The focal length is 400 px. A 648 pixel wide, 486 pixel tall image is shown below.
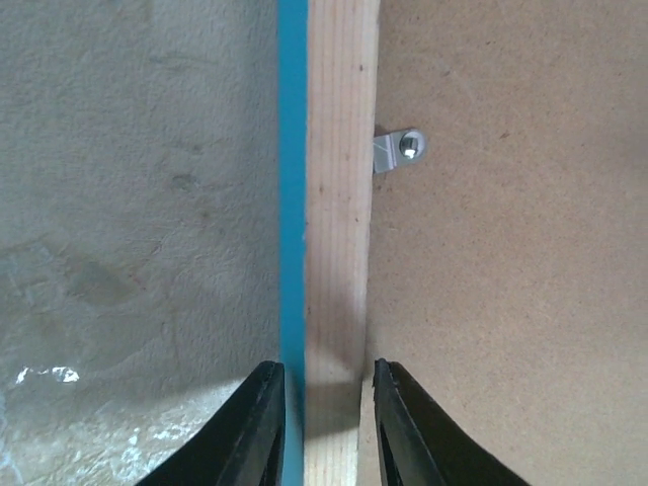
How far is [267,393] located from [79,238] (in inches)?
1.98

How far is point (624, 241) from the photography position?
0.415 feet

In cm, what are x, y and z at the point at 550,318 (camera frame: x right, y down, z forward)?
(7.1, 2.3, 12.4)

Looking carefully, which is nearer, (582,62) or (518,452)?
(582,62)

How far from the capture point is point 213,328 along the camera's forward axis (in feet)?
0.314

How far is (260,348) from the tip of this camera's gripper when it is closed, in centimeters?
2.0

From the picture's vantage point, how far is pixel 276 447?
0.087 metres

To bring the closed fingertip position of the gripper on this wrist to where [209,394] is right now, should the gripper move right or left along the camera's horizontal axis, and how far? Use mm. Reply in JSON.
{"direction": "left", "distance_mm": 31}

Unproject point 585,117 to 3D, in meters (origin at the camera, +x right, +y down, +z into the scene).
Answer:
(0.073, -0.035, 0.110)

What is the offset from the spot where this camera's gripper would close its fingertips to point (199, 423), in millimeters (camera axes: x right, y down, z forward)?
(-33, 12, 5)

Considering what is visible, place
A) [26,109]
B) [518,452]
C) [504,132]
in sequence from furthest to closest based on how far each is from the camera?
1. [518,452]
2. [504,132]
3. [26,109]

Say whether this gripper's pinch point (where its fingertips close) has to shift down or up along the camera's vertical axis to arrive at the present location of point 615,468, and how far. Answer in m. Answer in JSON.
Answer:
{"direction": "down", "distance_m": 0.055}

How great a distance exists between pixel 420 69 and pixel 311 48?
1.22 inches

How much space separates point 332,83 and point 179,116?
0.034 meters

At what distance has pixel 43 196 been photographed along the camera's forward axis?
77 mm

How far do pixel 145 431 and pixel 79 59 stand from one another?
0.084 metres

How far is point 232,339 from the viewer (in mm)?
98

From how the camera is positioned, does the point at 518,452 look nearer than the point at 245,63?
No

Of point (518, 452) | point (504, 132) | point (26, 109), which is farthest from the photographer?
point (518, 452)

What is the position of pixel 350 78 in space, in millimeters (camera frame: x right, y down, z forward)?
(5, -30, 72)

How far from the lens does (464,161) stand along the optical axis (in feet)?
0.325

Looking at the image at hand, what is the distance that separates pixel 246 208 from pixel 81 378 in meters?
0.053

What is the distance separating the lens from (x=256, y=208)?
0.092 m

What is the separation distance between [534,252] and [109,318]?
0.372 ft

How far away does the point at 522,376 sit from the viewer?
12.6 cm

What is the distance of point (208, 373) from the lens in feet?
0.322
